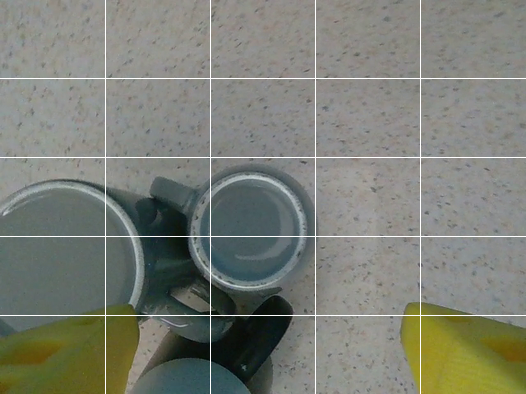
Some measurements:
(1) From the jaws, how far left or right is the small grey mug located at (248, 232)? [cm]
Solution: Left 0.9 centimetres.
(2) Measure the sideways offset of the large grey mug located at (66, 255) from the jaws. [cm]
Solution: Left 8.6 centimetres.
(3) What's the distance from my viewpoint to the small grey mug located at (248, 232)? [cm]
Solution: 14.5 centimetres.
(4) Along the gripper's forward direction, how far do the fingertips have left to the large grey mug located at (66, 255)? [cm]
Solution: 4.3 centimetres.
